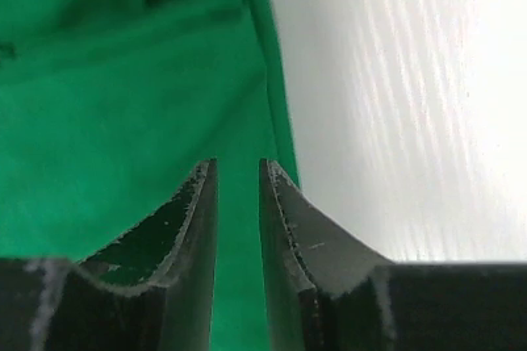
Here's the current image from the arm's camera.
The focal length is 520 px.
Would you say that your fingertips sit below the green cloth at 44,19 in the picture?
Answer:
Yes.
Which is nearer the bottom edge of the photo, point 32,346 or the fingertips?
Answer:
Point 32,346.
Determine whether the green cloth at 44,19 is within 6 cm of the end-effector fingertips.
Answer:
No.
